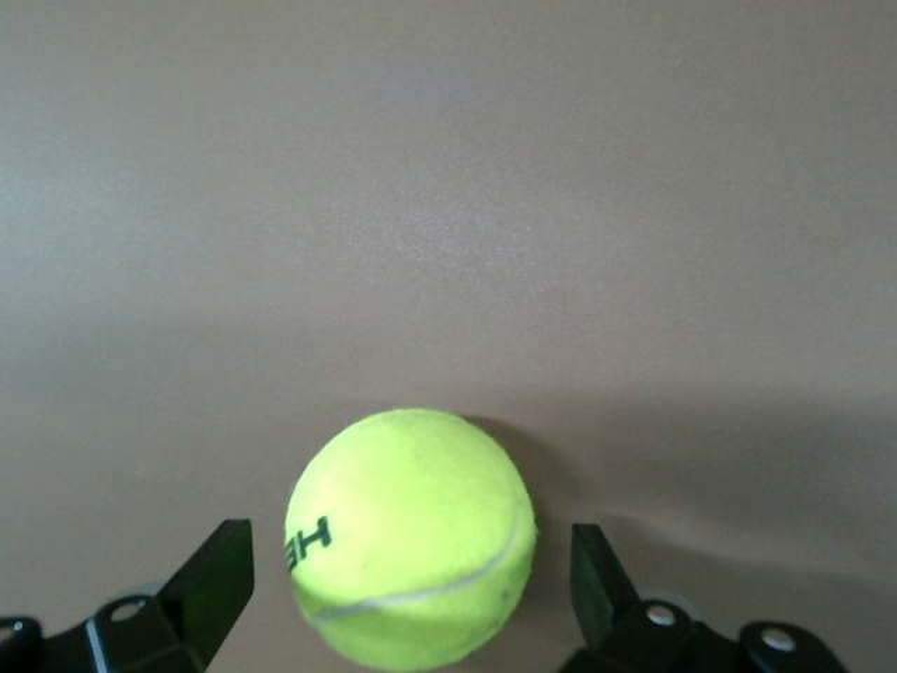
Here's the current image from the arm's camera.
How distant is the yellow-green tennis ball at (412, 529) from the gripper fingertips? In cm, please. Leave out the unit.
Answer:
4.8
